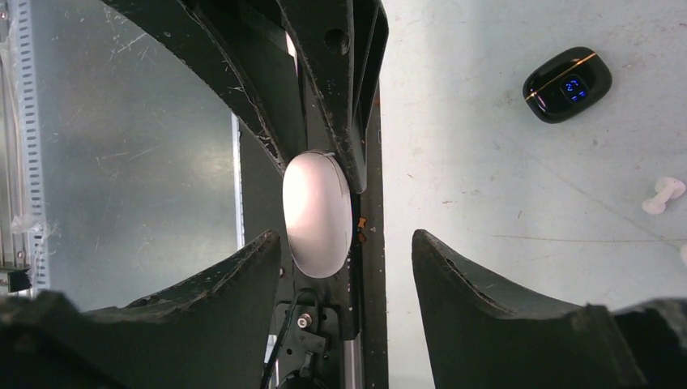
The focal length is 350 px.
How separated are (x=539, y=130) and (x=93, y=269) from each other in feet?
1.801

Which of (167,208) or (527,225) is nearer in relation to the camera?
(527,225)

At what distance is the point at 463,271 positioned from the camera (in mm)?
95

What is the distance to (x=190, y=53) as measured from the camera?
4.31 inches

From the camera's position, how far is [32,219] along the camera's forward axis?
0.506m

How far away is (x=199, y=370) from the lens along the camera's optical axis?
0.229 feet

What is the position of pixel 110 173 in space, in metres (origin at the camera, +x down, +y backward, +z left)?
(-0.028, -0.444, 0.303)

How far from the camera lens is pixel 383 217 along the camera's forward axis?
1.071ft

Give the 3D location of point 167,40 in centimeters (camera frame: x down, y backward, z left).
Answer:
(-4.6, -10.4, 5.4)

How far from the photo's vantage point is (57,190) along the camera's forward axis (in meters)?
0.484

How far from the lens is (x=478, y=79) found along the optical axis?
289 mm

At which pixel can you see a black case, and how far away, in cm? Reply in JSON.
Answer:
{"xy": [566, 83], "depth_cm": 24.7}

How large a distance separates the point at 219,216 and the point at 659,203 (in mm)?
386

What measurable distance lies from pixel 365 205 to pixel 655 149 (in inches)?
8.88

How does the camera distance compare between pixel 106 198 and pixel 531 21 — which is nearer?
pixel 531 21

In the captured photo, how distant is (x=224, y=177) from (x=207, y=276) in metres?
0.304

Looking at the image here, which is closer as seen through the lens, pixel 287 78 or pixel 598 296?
pixel 287 78

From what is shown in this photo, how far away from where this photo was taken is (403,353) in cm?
32.1
